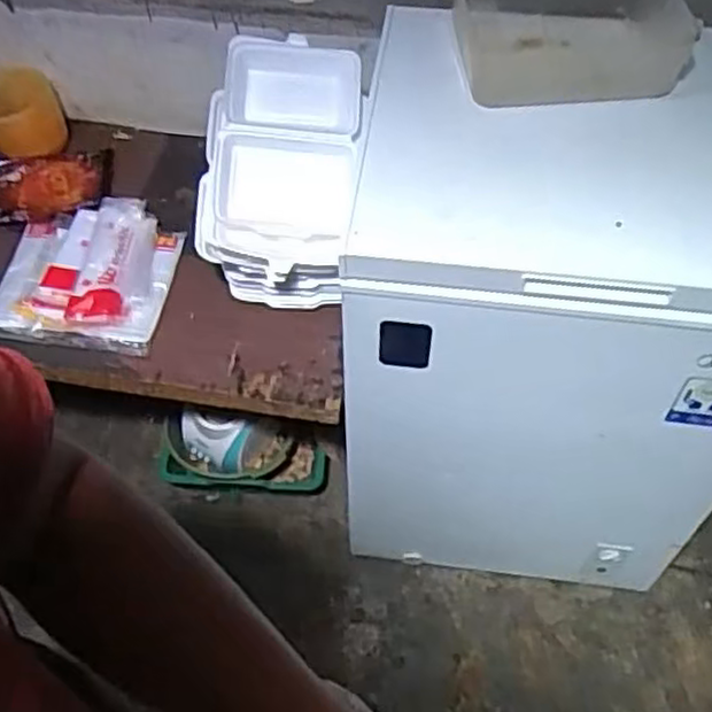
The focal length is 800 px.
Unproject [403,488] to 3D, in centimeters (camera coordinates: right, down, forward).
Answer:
(7.5, 20.7, 126.2)

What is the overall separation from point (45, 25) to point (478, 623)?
1238 millimetres

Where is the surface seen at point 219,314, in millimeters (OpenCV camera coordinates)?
(-199, -62, 1167)

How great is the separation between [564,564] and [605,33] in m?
0.86

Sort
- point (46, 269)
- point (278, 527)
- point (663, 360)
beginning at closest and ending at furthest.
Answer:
1. point (663, 360)
2. point (46, 269)
3. point (278, 527)

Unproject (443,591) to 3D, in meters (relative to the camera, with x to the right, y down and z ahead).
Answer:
(0.159, 0.425, 1.469)

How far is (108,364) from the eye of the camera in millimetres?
1130

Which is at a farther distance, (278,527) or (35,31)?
(278,527)

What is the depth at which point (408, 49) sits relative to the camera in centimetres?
100.2

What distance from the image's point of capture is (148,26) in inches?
48.16

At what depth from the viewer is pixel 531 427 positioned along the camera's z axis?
1.06 metres

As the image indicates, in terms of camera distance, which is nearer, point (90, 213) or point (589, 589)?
point (90, 213)

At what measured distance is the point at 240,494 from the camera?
1.55 metres

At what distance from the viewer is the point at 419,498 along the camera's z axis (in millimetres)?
1281

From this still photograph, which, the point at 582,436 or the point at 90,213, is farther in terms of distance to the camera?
the point at 90,213

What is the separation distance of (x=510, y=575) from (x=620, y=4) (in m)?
0.98

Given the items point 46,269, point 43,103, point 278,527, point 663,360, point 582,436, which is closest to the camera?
point 663,360

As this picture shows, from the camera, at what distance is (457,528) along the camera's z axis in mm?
1337

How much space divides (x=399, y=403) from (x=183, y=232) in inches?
17.63

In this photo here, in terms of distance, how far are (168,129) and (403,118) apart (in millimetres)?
561

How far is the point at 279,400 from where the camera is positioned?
3.668ft

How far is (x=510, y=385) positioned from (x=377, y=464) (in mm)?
312

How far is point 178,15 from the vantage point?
1.19 metres
